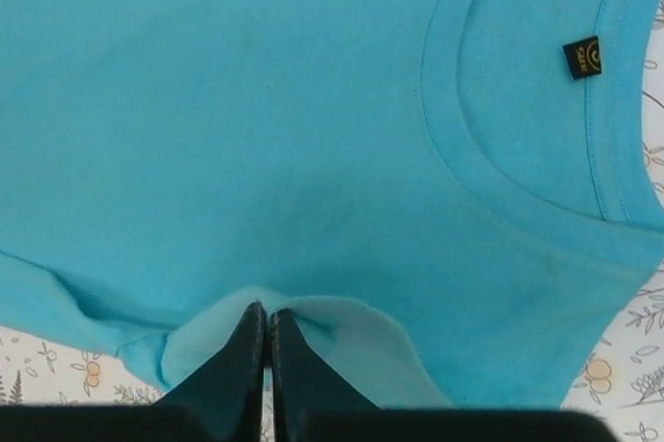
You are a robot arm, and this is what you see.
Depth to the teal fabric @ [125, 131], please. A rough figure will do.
Depth: 31 centimeters.

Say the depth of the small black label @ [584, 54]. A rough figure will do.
Looks like 23 centimeters.

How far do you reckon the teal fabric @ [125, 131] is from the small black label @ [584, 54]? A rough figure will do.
24 centimeters

